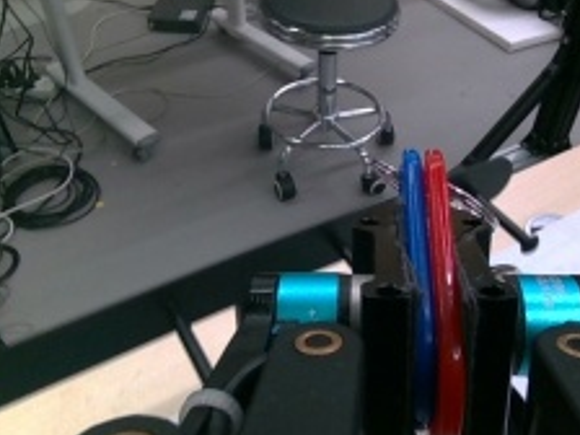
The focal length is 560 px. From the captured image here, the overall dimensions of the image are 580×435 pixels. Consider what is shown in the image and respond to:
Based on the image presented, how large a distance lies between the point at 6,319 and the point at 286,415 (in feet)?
4.341

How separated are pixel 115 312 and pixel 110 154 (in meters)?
1.505

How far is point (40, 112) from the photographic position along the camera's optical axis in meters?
1.740

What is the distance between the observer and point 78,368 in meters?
0.196

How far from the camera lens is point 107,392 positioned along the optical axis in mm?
397

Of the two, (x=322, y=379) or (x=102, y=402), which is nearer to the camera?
(x=322, y=379)

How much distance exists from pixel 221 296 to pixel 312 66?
170.6cm

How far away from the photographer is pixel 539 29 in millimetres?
2088

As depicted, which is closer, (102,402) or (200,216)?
(102,402)

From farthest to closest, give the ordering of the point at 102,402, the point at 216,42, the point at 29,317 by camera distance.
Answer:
the point at 216,42 > the point at 29,317 > the point at 102,402

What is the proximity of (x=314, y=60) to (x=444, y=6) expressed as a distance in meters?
0.749

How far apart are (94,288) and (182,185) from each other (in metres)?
0.365

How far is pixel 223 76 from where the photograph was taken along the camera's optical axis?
1908 millimetres

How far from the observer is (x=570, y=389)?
5.9 cm

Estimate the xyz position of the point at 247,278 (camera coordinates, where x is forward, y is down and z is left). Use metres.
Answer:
(0.210, 0.022, 0.015)

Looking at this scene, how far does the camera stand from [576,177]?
548mm

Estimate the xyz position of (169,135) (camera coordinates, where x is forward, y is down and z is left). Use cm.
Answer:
(167.2, -23.3, 33.7)

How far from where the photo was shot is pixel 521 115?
55.58 inches

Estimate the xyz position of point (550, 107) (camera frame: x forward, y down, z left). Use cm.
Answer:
(144.8, -29.9, -70.4)

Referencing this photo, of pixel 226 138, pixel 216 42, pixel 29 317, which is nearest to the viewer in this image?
pixel 29 317

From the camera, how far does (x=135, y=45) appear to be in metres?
2.061

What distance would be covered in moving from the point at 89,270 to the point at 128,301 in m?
1.201

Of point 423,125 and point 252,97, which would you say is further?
point 252,97
